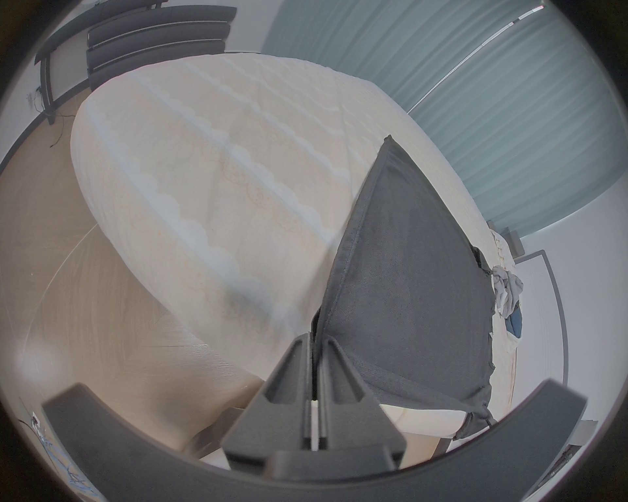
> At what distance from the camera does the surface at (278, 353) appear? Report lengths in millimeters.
106 mm.
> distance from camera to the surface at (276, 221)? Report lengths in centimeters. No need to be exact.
13 cm.
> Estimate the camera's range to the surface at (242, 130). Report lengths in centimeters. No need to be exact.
14 cm.
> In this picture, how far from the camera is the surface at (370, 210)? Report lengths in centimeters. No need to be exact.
18 cm.
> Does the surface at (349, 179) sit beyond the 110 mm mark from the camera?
Yes.
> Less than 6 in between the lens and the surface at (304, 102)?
No.
